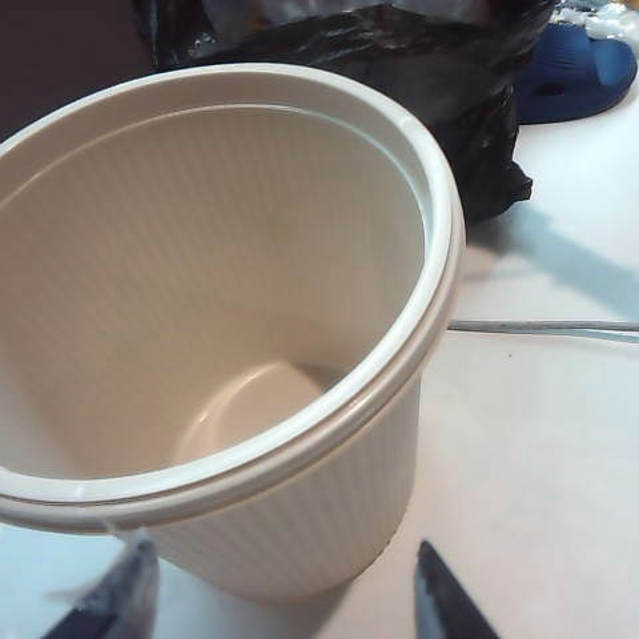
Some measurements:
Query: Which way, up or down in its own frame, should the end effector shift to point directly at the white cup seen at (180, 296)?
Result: down
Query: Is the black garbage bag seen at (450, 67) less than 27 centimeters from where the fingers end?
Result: no
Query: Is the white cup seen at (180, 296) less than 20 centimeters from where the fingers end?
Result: no
